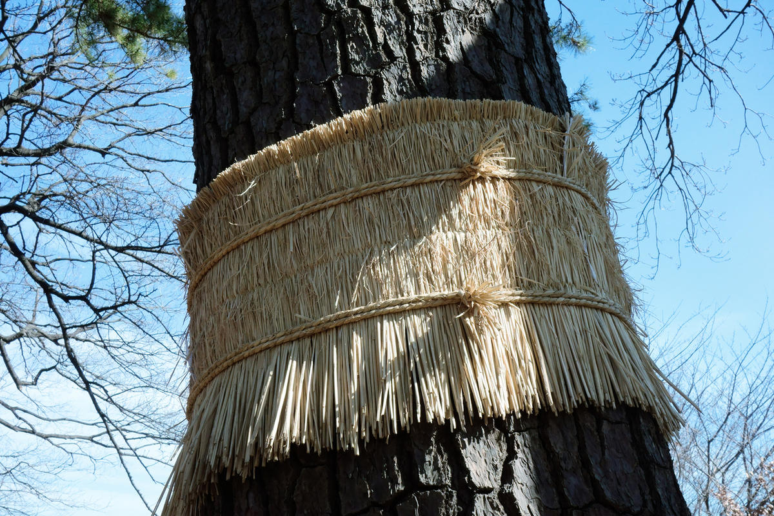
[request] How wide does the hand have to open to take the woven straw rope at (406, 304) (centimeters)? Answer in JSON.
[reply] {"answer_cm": 2}
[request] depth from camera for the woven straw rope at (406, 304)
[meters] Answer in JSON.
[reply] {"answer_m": 1.61}
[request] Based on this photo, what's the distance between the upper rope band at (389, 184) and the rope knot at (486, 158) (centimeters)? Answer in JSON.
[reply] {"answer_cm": 17}
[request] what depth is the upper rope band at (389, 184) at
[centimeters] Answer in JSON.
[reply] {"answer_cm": 169}
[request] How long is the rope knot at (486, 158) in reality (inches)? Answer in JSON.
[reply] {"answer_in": 4}
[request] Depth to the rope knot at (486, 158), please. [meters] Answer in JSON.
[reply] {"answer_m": 1.71}
